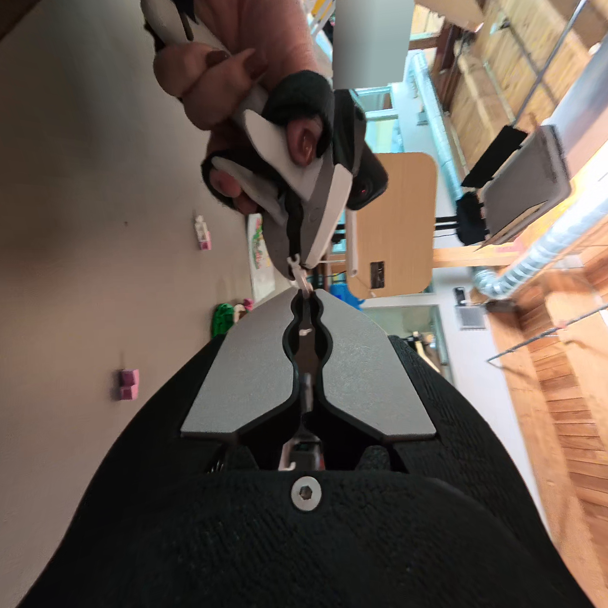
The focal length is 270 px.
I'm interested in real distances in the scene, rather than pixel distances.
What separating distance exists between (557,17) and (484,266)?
2.53 metres

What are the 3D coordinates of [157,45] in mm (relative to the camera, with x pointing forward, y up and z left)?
(144, 134, 76)

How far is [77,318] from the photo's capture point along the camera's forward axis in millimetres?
129

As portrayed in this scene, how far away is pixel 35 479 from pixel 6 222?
10.2 centimetres

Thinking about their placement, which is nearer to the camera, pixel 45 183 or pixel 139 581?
pixel 139 581

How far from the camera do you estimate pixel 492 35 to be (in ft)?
13.97

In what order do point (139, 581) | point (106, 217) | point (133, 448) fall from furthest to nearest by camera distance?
point (106, 217) > point (133, 448) > point (139, 581)

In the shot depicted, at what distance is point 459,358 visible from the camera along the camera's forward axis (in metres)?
3.83

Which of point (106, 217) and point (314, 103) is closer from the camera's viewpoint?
point (314, 103)

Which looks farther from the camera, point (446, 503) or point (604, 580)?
point (604, 580)

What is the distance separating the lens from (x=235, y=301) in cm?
32.5

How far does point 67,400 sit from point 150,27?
0.19 meters

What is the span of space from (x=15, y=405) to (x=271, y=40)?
200 millimetres

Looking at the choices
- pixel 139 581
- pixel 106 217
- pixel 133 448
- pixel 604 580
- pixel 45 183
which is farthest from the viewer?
pixel 604 580

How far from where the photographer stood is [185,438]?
0.06 meters

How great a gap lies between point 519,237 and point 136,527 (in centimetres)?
388.5

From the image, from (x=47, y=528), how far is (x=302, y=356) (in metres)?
0.64

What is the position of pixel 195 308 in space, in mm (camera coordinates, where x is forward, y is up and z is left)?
(235, -5, 93)

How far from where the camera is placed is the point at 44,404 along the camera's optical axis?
0.11 m

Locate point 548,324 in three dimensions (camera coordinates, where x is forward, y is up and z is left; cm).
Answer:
(326.7, -26.5, -306.9)

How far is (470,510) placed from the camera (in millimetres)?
47

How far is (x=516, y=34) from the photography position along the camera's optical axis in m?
3.69

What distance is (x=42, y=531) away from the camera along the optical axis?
0.11 m
